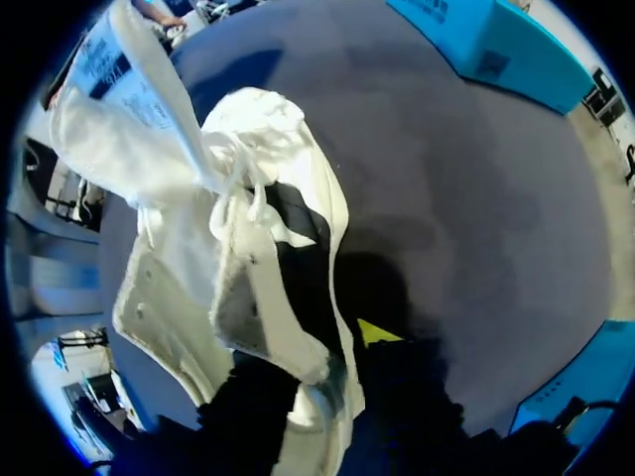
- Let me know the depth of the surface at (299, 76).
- 18.7 cm
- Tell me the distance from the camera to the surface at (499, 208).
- 14.5 cm
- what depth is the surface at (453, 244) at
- 14.7 cm
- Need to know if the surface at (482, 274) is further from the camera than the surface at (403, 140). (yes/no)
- no
